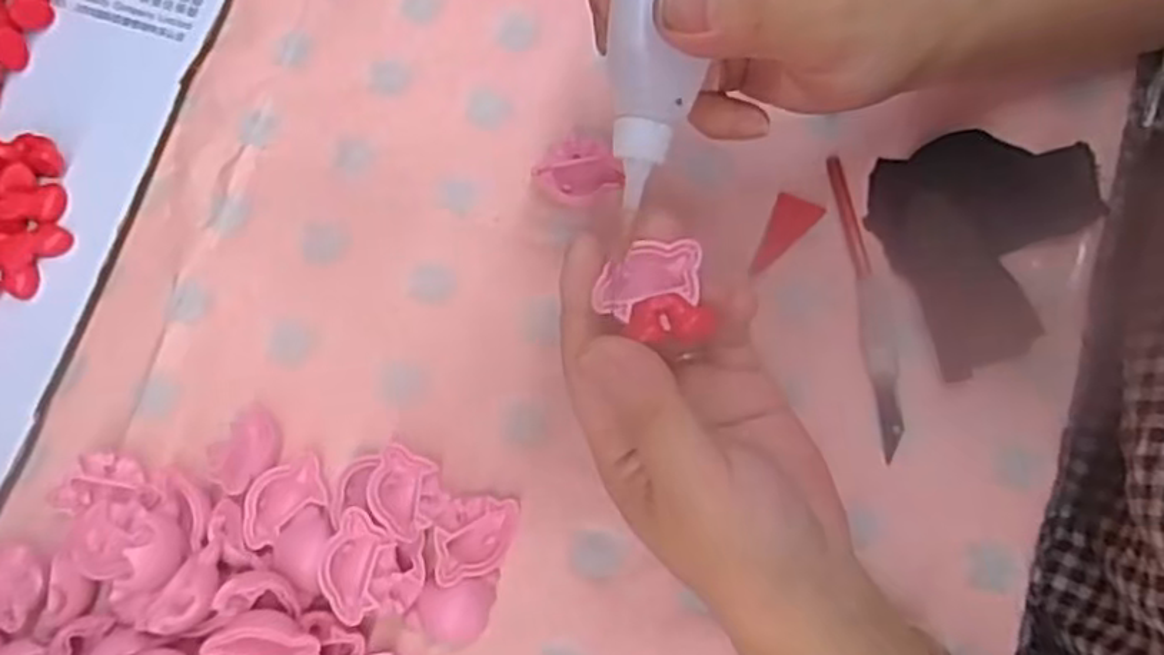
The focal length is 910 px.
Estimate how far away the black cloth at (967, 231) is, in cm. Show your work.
Opposite edges: (961, 129), (959, 381)
Real span across the line of sight ~ 9.9 cm
Span in the image = sqrt((961 - 959)**2 + (381 - 129)**2) = 252 px
Distance from the camera = focal length * real span / span in the image = 910 * 9.9 / 252 = 35.8 cm
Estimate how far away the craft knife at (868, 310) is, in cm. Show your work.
Opposite edges: (833, 154), (892, 461)
Real span across the line of sight ~ 12.2 cm
Span in the image = sqrt((892 - 833)**2 + (461 - 154)**2) = 313 px
Distance from the camera = focal length * real span / span in the image = 910 * 12.2 / 313 = 35.5 cm
